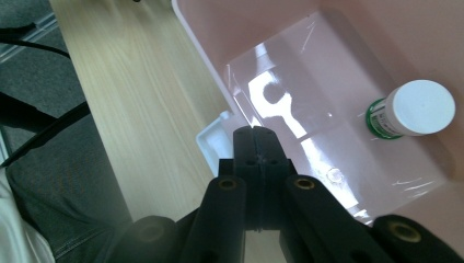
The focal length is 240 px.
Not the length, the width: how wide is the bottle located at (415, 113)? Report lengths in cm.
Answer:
around 3.7 cm
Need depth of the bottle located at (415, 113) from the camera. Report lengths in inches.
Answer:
around 6.7 in
